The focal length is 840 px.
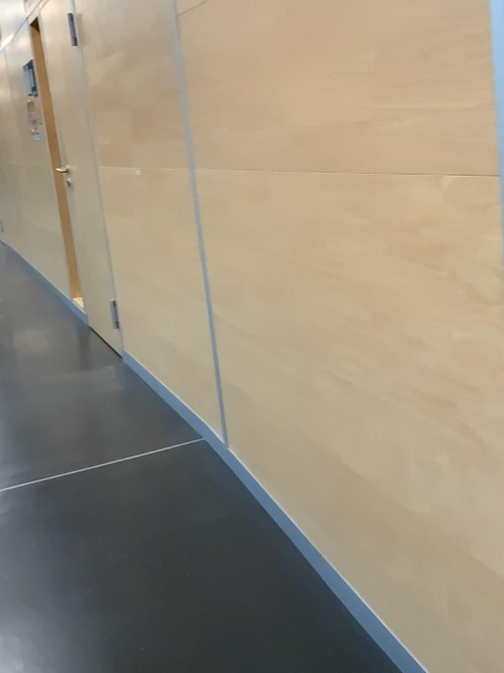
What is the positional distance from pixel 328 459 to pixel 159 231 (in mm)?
1458

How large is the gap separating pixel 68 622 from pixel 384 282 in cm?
129

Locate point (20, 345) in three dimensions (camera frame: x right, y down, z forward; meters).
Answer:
(-1.37, 0.05, 4.95)

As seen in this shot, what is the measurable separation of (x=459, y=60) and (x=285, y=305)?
1025 mm

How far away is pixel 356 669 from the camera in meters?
2.08

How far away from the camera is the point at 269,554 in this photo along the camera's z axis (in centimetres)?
254

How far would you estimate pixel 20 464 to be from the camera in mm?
3266

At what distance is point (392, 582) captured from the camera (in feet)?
6.63

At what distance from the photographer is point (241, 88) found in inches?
89.4

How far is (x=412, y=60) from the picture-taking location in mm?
1509

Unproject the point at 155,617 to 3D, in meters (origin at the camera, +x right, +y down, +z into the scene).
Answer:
(-0.26, 0.75, 2.31)

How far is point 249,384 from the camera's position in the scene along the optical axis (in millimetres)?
2692

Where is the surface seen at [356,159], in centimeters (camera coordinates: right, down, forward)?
(22, -38, 177)

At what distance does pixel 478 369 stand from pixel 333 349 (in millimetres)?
600

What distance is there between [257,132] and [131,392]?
2054 millimetres

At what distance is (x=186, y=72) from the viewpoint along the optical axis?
269 cm

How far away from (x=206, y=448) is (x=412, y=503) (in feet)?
4.92

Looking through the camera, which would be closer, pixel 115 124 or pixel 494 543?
pixel 494 543

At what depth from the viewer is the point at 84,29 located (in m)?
3.82
